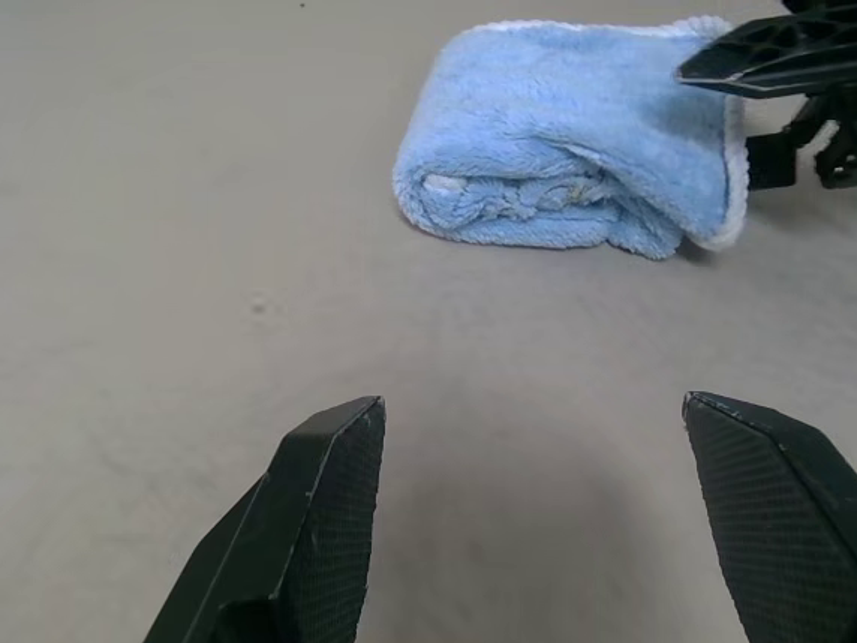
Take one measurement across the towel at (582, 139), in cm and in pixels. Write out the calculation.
Real size: about 13.8 cm
Opposite edges: (403, 143), (743, 137)
Size in the image = sqrt((743 - 403)^2 + (143 - 137)^2) = 340 px
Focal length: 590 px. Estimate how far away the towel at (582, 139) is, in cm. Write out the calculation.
Distance from the camera = focal length * real size / size in the image = 590 * 13.8 / 340 = 23.9 cm
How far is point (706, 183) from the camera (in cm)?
23.1
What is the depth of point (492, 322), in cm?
22.4
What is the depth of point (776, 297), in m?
0.252
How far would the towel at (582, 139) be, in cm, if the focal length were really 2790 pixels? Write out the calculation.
Distance from the camera = focal length * real size / size in the image = 2790 * 13.8 / 340 = 113.2 cm
